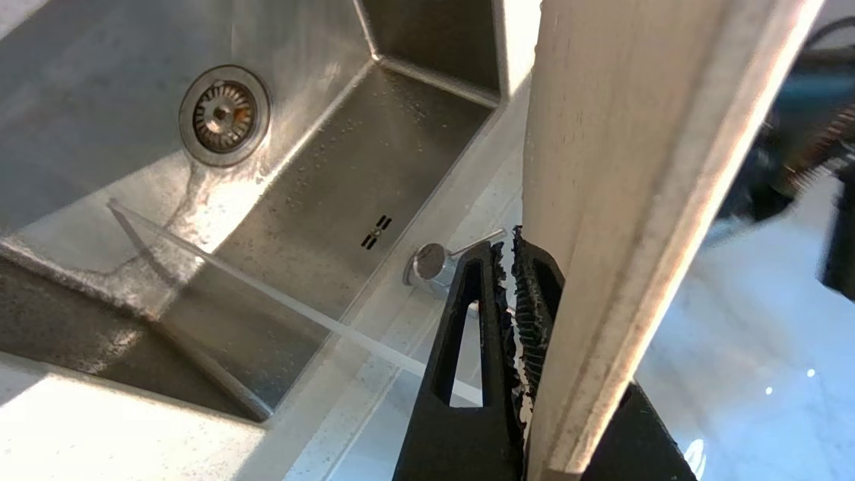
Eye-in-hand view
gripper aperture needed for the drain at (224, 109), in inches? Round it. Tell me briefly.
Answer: 4 inches wide.
